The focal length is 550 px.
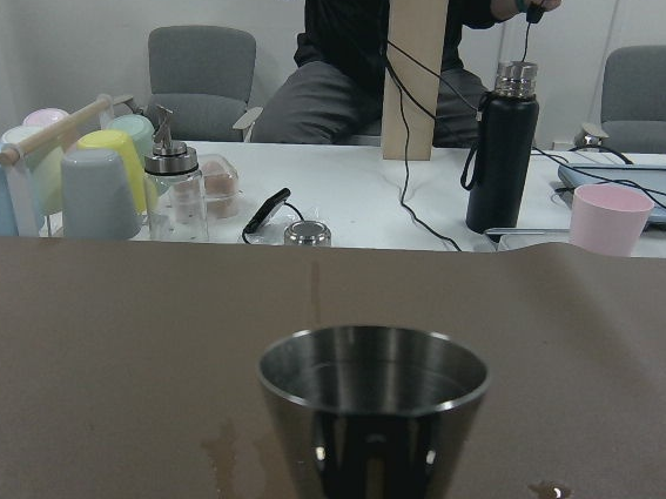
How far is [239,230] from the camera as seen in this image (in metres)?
0.770

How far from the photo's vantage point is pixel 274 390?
0.175 m

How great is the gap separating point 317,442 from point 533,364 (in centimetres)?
22.9

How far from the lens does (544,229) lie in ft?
2.422

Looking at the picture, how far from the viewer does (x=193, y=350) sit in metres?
0.358

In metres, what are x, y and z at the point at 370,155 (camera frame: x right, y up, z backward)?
(0.075, 0.188, -1.098)

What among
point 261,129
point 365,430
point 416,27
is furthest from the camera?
point 261,129

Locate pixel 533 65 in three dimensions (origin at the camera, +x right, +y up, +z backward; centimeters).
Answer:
(25.3, 23.2, -69.7)

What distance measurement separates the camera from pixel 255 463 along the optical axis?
0.277 metres

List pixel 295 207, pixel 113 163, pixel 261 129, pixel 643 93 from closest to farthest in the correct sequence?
1. pixel 113 163
2. pixel 295 207
3. pixel 261 129
4. pixel 643 93

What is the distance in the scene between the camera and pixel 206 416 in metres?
0.305

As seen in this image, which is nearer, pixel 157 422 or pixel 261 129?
pixel 157 422

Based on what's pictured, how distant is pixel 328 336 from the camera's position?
21.5 cm

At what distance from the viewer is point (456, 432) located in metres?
0.176

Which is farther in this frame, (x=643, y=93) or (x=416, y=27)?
(x=643, y=93)

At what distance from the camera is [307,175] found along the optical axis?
0.982 metres

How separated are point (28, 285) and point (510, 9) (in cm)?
123.6

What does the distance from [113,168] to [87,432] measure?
12.18 inches

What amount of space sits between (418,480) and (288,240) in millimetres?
487

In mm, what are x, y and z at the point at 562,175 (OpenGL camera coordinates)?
(394, 127, -951)

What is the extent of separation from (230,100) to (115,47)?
0.545 metres

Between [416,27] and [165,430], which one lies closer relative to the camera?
[165,430]

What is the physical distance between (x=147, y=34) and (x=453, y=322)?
213.6 cm
